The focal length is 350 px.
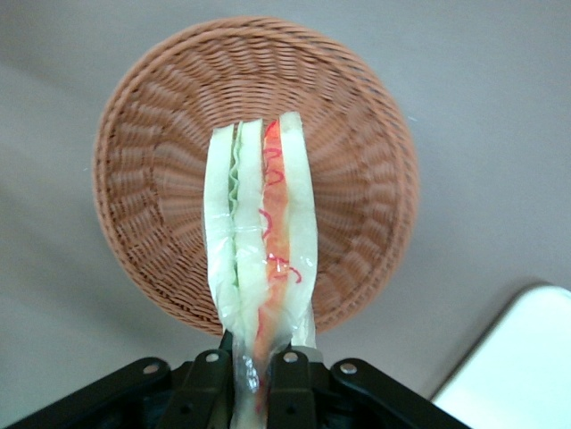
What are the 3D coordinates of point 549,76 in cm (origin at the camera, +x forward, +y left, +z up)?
(30.6, -23.2, 12.7)

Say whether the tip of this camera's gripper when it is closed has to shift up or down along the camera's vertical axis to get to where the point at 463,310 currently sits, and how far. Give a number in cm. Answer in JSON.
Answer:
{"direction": "down", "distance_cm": 4.7}

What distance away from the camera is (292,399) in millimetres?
89

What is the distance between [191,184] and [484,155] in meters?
0.289

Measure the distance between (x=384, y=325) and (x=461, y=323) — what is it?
8.4cm

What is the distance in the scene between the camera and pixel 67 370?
45.4 centimetres

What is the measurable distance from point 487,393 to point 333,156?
1.075 feet

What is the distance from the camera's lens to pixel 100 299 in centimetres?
41.8

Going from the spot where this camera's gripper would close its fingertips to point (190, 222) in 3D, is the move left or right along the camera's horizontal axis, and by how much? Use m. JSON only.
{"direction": "left", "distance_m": 0.090}

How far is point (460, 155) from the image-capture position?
331mm

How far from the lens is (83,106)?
0.356 m

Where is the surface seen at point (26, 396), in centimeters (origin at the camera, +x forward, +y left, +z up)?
(47.2, 35.7, -24.2)

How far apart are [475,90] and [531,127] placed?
0.062m

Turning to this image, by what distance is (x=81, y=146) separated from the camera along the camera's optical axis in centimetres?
36.8

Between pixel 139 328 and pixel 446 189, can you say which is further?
pixel 139 328

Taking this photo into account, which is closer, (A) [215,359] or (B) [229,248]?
(A) [215,359]

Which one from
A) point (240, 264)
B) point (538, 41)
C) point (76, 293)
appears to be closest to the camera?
point (240, 264)

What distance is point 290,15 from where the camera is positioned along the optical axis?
1.029ft

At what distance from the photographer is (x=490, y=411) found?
40.3cm

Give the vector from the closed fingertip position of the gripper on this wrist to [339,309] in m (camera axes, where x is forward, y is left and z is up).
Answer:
(0.165, -0.061, -0.033)

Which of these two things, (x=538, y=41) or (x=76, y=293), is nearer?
(x=538, y=41)

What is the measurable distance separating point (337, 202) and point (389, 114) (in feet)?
0.331

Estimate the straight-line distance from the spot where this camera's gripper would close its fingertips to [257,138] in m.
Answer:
0.099

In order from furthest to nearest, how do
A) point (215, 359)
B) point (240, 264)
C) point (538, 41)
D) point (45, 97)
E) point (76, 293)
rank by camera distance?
1. point (76, 293)
2. point (45, 97)
3. point (538, 41)
4. point (240, 264)
5. point (215, 359)

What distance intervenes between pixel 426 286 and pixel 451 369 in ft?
0.363

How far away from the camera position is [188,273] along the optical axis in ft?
1.218

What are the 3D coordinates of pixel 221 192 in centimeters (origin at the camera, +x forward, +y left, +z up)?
(16.9, 3.2, 1.3)
